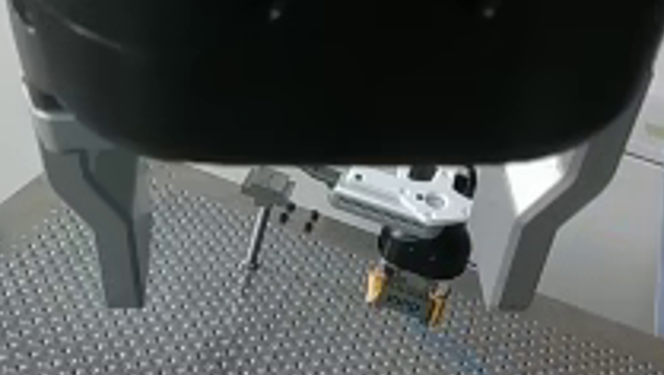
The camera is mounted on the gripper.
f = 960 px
The estimated distance from the surface at column 347, row 249 to the surface at column 204, row 322 is 23.7 cm.
The estimated distance from the surface at column 262, row 246 to the surface at column 30, row 189 is 24.9 cm.
The estimated distance from the surface at column 1, row 138 to the surface at column 271, row 265 is 95.1 cm.
The distance from the camera to the surface at column 262, row 246 is 101.5 cm.
The camera sees the surface at column 204, row 322 at a depth of 86.8 cm.
